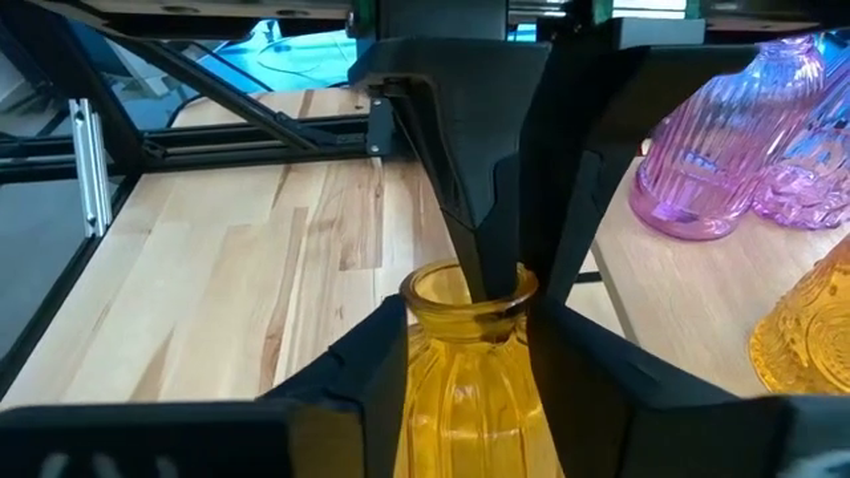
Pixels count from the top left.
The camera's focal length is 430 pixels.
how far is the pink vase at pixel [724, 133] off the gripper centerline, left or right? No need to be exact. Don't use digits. Right thirteen centimetres
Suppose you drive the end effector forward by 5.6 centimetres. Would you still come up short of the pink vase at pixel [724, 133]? Yes
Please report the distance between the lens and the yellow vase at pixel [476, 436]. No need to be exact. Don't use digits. Nine centimetres
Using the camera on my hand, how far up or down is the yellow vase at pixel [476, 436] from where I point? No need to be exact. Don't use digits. Down two centimetres
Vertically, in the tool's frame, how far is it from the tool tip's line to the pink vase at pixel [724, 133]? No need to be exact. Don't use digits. Up three centimetres
